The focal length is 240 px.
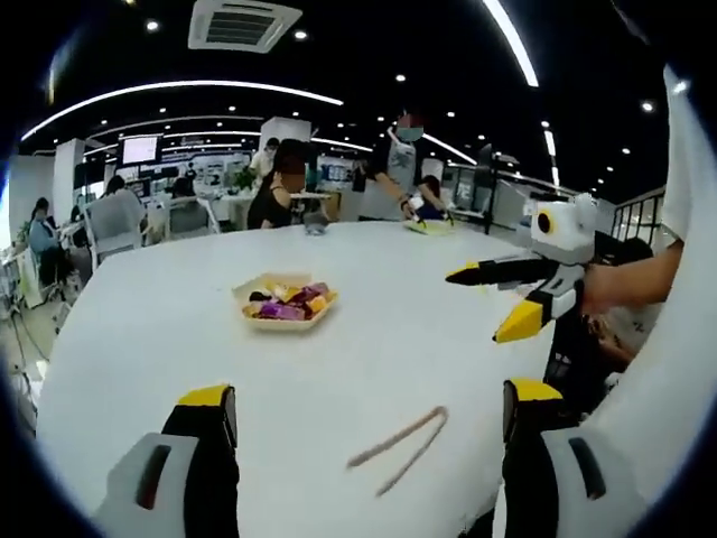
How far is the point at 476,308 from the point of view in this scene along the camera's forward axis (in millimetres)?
544

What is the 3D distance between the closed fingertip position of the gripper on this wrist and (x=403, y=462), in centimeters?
17.2

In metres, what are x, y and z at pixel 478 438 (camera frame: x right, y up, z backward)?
(0.141, -0.202, -0.218)

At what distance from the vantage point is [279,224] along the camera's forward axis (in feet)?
3.620

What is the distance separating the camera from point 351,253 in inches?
32.71

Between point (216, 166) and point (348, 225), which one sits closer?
point (348, 225)

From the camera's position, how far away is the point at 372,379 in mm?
314

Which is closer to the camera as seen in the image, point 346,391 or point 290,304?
point 346,391

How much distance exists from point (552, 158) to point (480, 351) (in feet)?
18.831

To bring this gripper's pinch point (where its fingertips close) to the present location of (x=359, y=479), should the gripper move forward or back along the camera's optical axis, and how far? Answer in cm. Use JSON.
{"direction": "forward", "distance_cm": 4.9}

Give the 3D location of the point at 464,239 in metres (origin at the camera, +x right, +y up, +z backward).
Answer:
(0.619, 0.226, -1.381)

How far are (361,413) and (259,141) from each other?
6.460m

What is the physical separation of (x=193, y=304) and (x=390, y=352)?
415 mm

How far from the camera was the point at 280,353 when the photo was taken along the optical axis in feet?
1.102

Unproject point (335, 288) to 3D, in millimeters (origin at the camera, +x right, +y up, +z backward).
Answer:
(-70, -31, -564)

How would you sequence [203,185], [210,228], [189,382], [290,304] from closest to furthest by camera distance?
1. [189,382]
2. [290,304]
3. [210,228]
4. [203,185]

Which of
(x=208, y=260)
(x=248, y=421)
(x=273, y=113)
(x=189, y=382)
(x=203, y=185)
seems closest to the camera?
(x=248, y=421)

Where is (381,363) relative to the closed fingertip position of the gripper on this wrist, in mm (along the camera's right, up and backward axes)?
(28, -85, -222)

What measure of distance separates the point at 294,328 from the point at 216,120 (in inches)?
259.05

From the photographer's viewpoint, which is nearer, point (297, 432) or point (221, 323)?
point (297, 432)

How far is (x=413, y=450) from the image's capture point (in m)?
0.210

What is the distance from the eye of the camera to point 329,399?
272 millimetres

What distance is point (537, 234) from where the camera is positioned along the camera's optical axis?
223 millimetres

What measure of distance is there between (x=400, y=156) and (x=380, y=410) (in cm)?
154.2

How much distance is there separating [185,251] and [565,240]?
3.261 ft

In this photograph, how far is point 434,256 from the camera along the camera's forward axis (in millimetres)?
926

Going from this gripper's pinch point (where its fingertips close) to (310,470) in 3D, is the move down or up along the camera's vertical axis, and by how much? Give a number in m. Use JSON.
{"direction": "down", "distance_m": 0.146}
